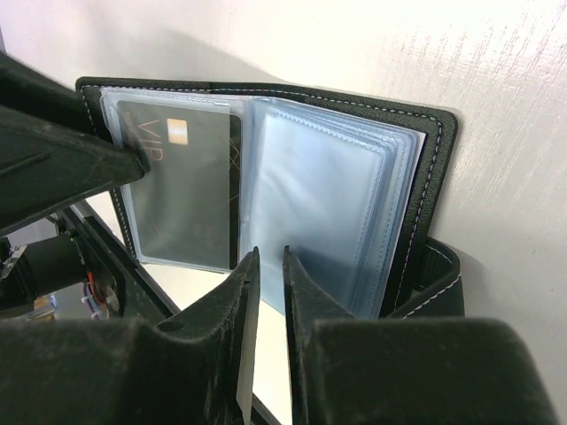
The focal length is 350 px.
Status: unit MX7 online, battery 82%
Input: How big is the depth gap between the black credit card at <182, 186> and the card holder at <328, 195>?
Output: 1.4 inches
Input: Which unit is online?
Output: MX7
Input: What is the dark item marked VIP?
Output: A VIP card
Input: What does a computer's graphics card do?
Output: It renders the images shown on the screen.
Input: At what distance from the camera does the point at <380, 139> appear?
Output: 4.3 inches
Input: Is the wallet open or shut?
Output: The wallet is lying open.
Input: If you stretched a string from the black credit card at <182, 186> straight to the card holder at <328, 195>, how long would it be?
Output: 2.9 inches
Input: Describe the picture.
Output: A black stitched wallet with clear plastic sleeves lies open on a pale surface, with dark gripper fingers at the left and bottom of the view.
